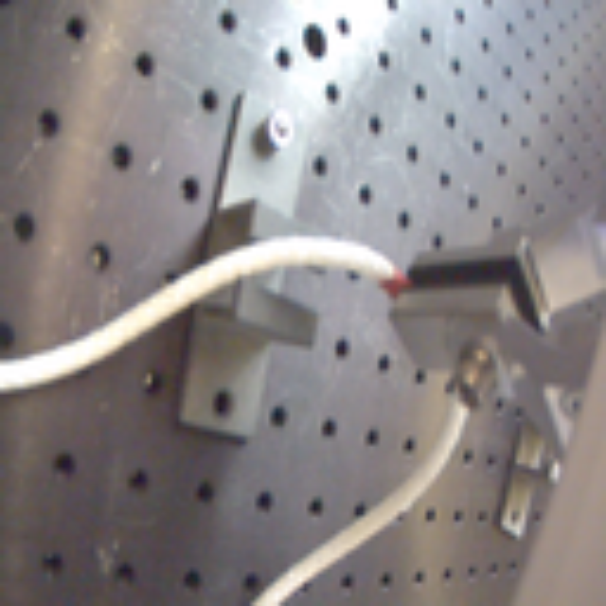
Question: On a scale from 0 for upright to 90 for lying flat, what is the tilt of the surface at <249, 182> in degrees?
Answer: 90

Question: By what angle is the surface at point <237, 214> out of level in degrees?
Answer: 88

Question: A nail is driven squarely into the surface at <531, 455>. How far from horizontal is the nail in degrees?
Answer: 85

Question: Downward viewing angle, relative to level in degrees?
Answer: 54

